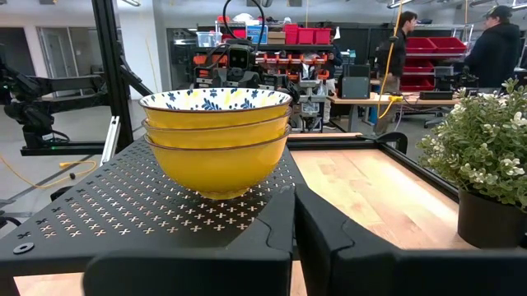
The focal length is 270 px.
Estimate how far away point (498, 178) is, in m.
0.31
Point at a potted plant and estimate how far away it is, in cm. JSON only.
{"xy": [474, 151], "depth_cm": 32.5}
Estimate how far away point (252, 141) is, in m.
0.18
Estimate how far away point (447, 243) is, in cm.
39.0
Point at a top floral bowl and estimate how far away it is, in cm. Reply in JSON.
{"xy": [216, 102], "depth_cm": 27.8}
